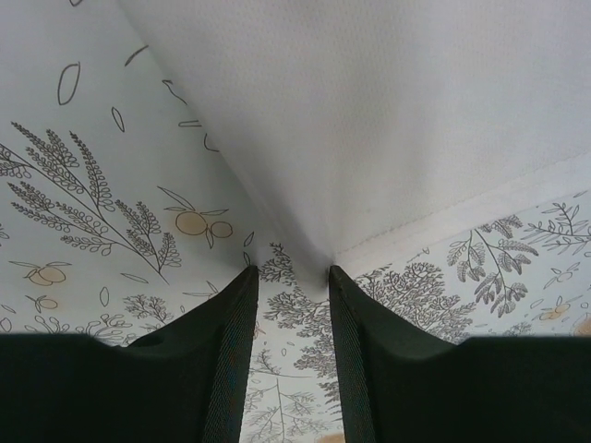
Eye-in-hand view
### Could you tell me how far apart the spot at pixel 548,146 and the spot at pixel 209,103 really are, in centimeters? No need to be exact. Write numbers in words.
eleven centimetres

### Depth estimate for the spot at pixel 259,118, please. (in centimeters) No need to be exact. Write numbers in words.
ten centimetres

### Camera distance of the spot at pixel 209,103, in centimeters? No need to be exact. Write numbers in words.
ten centimetres

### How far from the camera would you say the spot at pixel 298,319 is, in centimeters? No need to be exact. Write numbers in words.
eighteen centimetres

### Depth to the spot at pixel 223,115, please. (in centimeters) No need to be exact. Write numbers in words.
ten centimetres

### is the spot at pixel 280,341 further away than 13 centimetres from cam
yes

